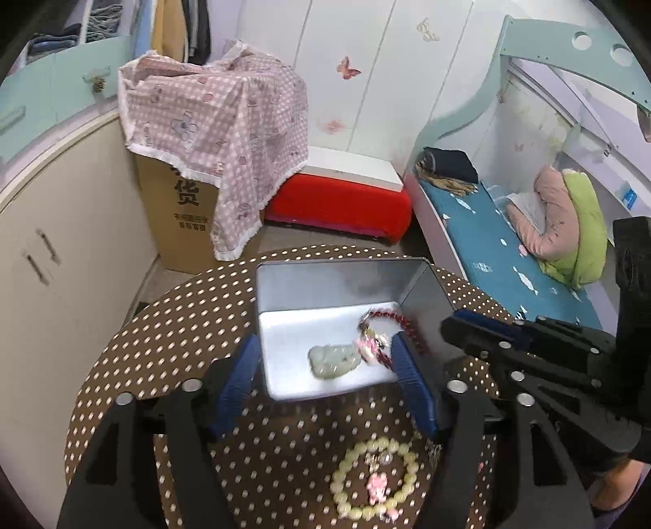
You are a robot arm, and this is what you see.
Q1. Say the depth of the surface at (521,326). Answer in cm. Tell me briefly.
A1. Roughly 13.5 centimeters from the viewpoint.

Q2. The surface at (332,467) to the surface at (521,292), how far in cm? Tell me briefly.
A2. The distance is about 103.1 centimeters.

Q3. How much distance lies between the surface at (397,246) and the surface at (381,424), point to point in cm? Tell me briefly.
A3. Close to 140.8 centimeters.

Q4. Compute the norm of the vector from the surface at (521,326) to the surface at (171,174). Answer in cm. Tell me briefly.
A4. It's about 95.8 centimeters.

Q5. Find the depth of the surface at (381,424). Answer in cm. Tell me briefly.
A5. It's roughly 17.4 centimeters from the lens.

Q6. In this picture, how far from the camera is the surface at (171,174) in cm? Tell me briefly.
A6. Roughly 70.3 centimeters.

